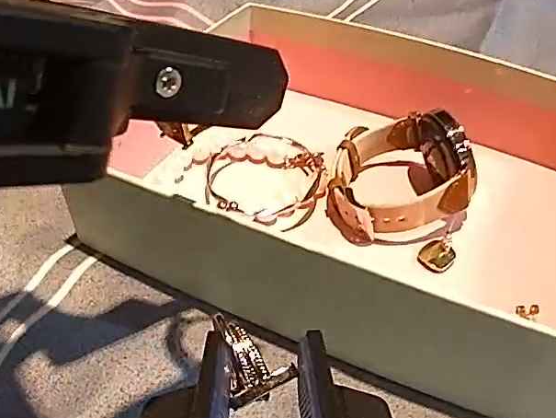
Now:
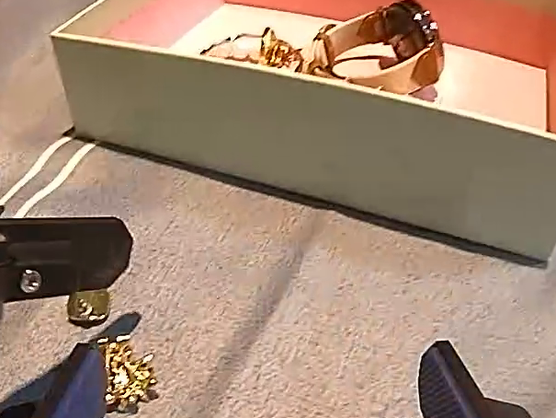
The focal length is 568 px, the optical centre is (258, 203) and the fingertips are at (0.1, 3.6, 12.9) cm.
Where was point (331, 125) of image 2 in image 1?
[336, 295]
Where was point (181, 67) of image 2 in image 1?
[182, 210]
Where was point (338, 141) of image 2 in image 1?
[343, 309]
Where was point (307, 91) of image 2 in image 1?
[312, 260]
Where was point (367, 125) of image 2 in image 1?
[374, 303]
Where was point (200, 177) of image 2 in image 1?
[198, 312]
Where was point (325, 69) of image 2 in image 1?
[346, 190]
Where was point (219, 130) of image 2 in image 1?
[219, 275]
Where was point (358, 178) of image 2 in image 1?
[361, 344]
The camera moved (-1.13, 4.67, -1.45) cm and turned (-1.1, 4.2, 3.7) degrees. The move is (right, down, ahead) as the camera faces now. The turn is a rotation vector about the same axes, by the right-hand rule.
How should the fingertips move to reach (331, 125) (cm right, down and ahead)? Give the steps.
Same point in image 1: (336, 295)
Lens distortion: small
Corrected for the turn = (336, 295) rotated by (1.1, -4.2, -3.7) degrees = (299, 279)
Shift in y = 279 − 125 = 154 px
Pixels from centre = 279 − 203 = 76 px
Depth = (focal length × move down − pixels from centre × move ahead) / shift = (568 × 4.67 − 76 × (-1.45)) / 154 = (2652.56 − (-110.2)) / 154 = 2762.76 / 154 = 17.9 cm
Right of the camera = (x − centre x) × depth / focal length = (331 − 258) × 17.9 / 568 = 2.3 cm
Down from the camera = (y − centre y) × depth / focal length = (125 − 203) × 17.9 / 568 = -2.5 cm
From the fingertips = (right, down, depth) − fingertips = (2.3, -2.5, 17.9) − (0.1, 3.6, 12.9) = (2.2, -6.1, 5.0) cm
Between the fingers? no
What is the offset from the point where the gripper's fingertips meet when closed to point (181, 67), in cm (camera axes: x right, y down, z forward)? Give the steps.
Same point in image 1: (182, 210)
Lens distortion: small
Corrected for the turn = (182, 210) rotated by (1.1, -4.2, -3.7) degrees = (139, 205)
Shift in y = 205 − 67 = 138 px
Pixels from centre = 205 − 203 = 2 px
Depth = (focal length × move down − pixels from centre × move ahead) / shift = (568 × 4.67 − 2 × (-1.45)) / 138 = (2652.56 − (-2.9)) / 138 = 2655.46 / 138 = 19.2 cm
Right of the camera = (x − centre x) × depth / focal length = (181 − 258) × 19.2 / 568 = -2.6 cm
Down from the camera = (y − centre y) × depth / focal length = (67 − 203) × 19.2 / 568 = -4.6 cm
From the fingertips = (right, down, depth) − fingertips = (-2.6, -4.6, 19.2) − (0.1, 3.6, 12.9) = (-2.7, -8.2, 6.3) cm
Between the fingers? no
